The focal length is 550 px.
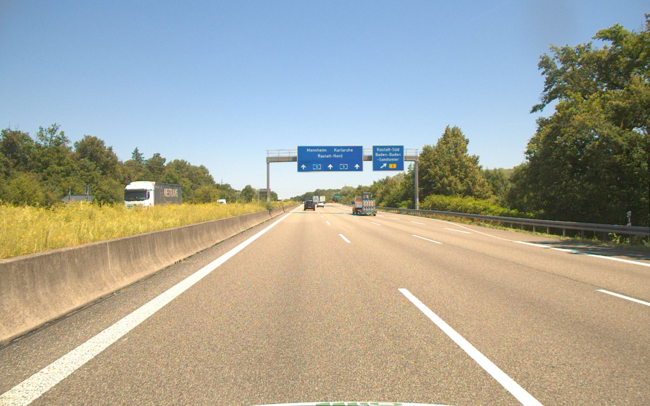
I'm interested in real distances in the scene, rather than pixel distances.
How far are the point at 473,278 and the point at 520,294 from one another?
1920 mm

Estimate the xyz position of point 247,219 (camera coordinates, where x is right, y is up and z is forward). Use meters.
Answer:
(-4.69, -1.07, 31.14)

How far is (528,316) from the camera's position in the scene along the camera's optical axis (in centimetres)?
761

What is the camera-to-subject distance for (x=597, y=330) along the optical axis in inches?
268

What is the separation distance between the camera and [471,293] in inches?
373

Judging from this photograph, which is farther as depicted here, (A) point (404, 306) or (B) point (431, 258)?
(B) point (431, 258)

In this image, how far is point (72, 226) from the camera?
10930 mm

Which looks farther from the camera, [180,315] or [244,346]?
[180,315]

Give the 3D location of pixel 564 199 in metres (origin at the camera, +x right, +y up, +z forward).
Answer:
(15.53, -0.01, 36.27)

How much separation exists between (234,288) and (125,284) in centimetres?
183

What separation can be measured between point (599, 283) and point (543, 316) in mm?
4158

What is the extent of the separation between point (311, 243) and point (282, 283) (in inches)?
407

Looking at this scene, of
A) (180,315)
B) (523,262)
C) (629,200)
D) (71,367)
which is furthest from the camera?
(629,200)

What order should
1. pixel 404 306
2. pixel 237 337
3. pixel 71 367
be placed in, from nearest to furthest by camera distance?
1. pixel 71 367
2. pixel 237 337
3. pixel 404 306

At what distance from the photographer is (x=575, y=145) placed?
3793cm

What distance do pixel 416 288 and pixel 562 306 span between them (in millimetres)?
2588

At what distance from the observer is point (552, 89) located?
139ft

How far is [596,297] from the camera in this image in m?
9.15

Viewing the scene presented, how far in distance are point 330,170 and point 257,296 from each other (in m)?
68.0

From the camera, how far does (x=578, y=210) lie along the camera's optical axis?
134 feet

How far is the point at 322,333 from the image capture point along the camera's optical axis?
651 centimetres

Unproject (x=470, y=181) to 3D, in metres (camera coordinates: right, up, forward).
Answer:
(19.72, 2.51, 77.16)
